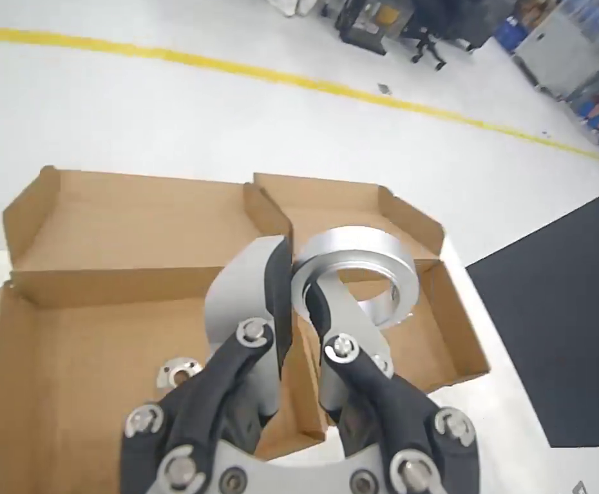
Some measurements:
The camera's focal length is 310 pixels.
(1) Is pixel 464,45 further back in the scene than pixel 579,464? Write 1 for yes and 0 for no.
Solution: 1
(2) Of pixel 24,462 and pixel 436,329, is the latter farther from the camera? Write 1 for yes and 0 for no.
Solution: 1
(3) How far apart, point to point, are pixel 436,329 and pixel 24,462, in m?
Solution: 0.61 m.
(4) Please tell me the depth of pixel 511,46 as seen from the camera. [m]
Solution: 5.13 m.
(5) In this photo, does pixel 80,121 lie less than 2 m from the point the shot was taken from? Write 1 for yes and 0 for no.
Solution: 1
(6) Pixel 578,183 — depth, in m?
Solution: 3.78 m.
